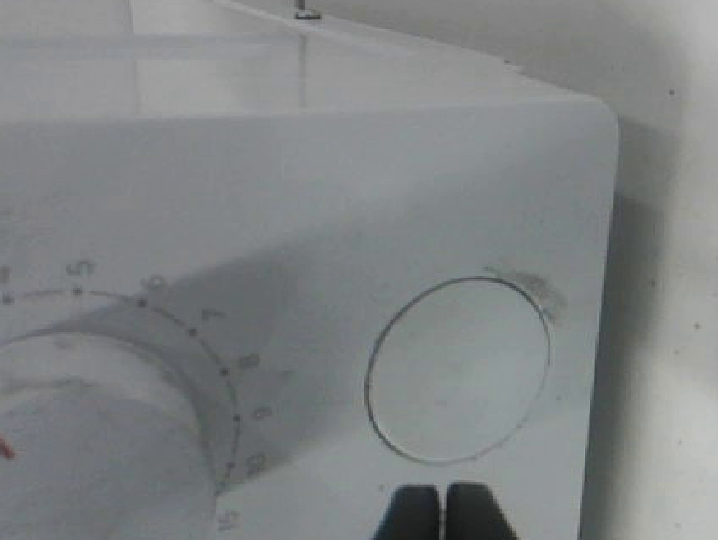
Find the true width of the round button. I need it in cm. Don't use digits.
four centimetres
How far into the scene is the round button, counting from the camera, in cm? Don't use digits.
fifteen centimetres
